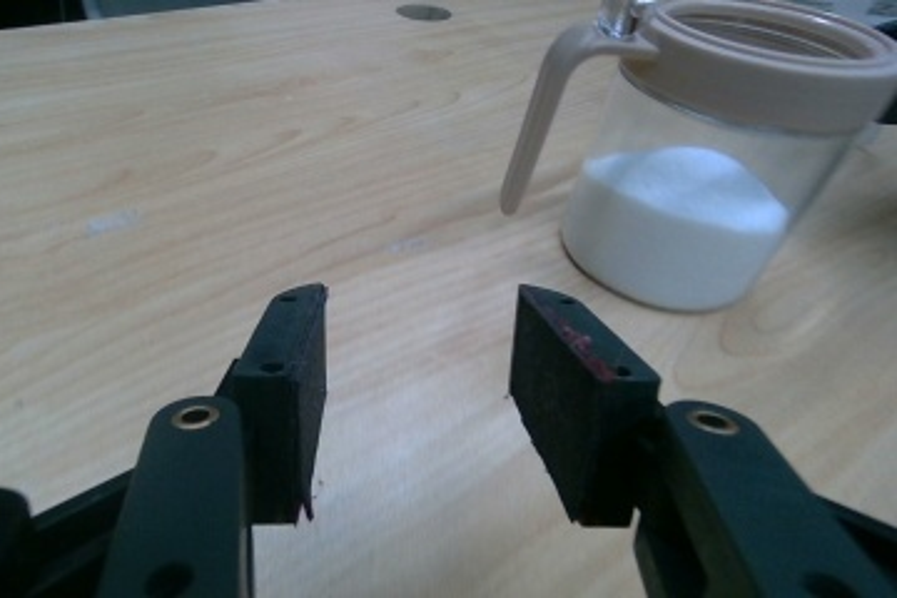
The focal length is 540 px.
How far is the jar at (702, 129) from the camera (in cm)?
18.4
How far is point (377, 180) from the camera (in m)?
0.267
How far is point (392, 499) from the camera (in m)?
0.148
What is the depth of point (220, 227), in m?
0.232
